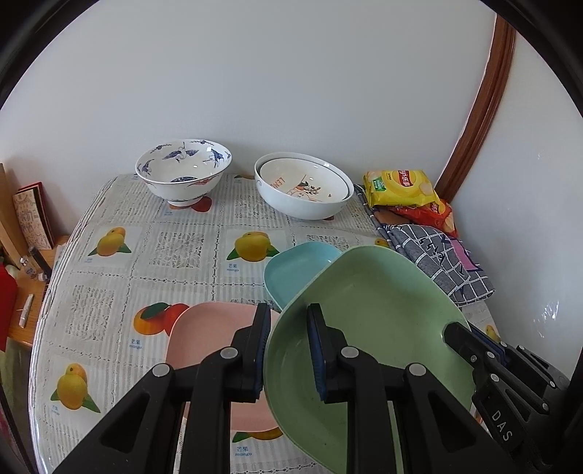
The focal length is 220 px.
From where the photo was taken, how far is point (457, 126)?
461 millimetres

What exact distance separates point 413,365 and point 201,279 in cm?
28.2

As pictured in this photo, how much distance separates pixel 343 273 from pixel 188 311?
0.586 feet

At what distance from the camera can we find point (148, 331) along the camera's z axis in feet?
0.744

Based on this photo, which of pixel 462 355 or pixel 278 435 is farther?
pixel 278 435

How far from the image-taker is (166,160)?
0.389 metres

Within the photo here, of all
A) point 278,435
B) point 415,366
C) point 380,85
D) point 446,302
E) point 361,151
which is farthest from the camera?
point 361,151

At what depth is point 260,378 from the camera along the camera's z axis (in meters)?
0.074

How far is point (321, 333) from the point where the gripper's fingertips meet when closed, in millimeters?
40

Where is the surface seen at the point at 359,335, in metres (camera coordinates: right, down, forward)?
(0.049, 0.055, 0.140)

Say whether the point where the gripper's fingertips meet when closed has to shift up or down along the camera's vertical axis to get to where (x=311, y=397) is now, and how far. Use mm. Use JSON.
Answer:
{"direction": "down", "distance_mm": 51}

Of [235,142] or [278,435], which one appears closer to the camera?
[278,435]

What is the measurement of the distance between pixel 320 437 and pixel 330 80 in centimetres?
56.1

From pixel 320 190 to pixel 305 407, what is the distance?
44.1 cm

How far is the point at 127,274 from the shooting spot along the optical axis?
0.265 meters

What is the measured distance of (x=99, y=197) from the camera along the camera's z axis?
34.8 centimetres

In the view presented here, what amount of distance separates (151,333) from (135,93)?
1.548ft

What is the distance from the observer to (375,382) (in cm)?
6.2

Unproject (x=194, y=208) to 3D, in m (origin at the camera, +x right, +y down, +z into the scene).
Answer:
(-0.174, -0.084, 0.386)

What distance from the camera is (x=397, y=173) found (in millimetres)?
476

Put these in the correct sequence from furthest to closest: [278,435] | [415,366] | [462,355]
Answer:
[278,435], [462,355], [415,366]

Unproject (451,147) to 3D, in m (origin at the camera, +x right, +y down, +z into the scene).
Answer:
(0.529, -0.344, 0.520)

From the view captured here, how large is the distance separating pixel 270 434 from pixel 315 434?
129mm

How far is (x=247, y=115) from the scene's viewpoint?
409 millimetres

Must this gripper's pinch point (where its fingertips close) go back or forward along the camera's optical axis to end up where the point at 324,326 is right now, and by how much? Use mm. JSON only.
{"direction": "back", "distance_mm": 31}

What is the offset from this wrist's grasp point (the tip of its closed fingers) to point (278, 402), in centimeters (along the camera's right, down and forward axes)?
(-0.5, 4.1, -3.4)

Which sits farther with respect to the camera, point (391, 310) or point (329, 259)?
point (329, 259)
